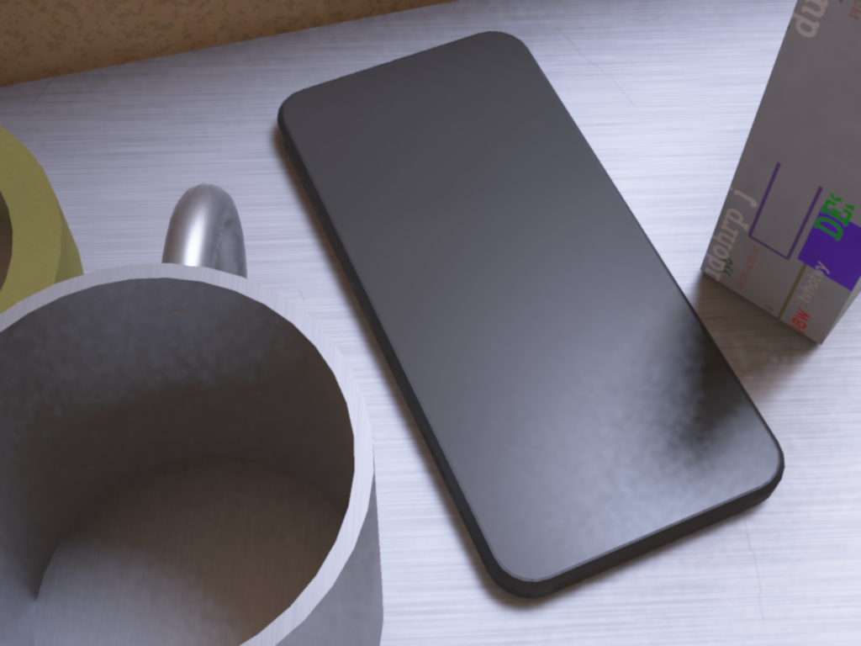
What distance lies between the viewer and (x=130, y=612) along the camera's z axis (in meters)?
0.261

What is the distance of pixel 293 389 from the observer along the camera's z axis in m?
0.237

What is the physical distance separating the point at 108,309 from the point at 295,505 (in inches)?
2.85

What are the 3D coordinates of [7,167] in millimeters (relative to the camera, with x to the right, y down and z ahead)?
(-101, -37, 296)

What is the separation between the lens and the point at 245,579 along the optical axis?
0.265m

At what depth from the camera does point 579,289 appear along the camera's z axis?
29.9 cm

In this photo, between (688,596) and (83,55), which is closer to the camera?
(688,596)

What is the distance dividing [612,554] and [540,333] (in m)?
0.056

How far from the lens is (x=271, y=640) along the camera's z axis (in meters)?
0.184

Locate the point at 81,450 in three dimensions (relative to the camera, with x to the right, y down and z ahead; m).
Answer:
(-0.072, 0.026, 0.255)

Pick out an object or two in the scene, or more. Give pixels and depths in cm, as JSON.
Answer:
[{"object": "mug", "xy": [182, 458], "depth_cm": 27.9}]

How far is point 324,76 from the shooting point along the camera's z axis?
0.343 metres

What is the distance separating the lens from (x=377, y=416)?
0.951 ft

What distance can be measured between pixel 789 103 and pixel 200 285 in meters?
0.124

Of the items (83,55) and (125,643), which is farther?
(83,55)

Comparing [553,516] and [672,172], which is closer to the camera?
[553,516]

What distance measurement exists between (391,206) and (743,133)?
0.328 feet

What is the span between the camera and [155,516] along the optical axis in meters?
0.272
